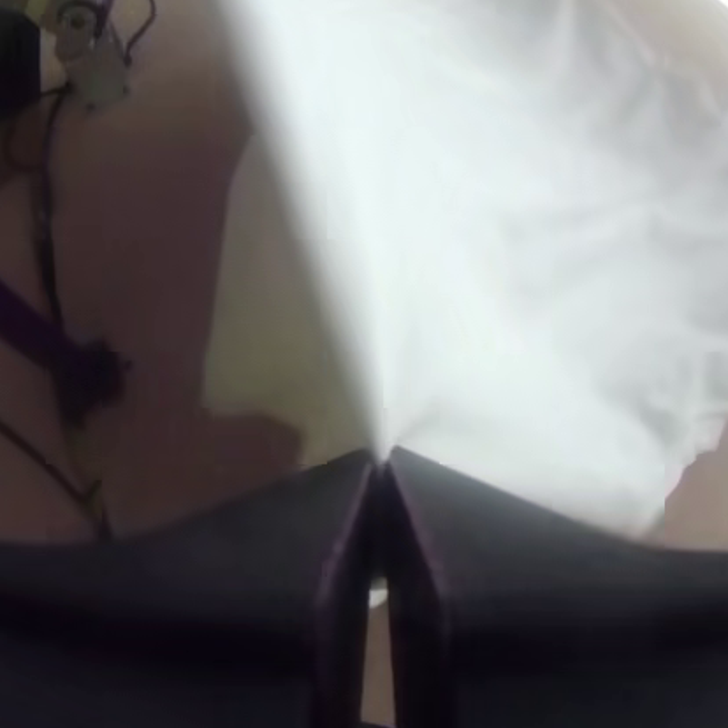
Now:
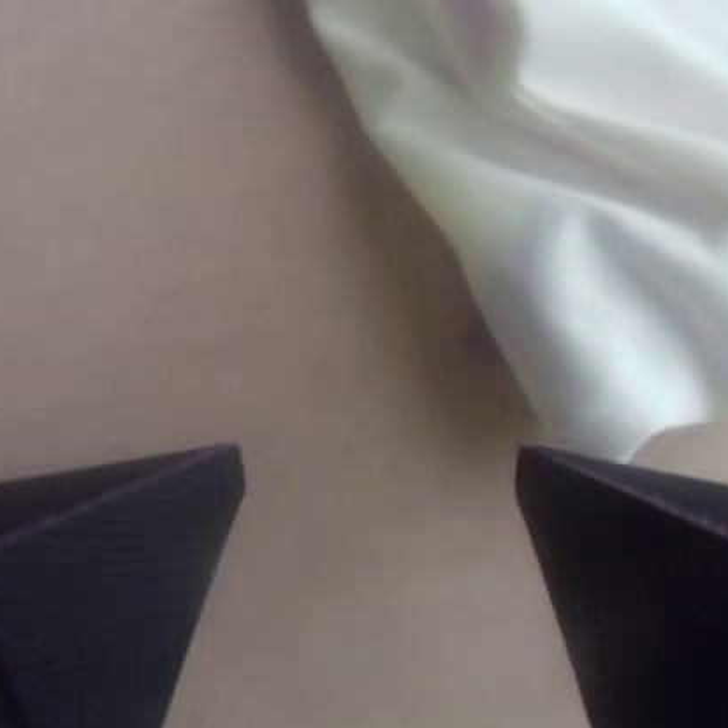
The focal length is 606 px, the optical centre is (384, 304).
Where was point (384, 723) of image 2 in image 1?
hidden
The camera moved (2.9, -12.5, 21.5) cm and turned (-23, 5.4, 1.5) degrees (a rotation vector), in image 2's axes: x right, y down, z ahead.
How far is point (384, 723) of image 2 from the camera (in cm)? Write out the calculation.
Match in image 1: hidden, so can't triangulate
Depth ≈ 15.0 cm
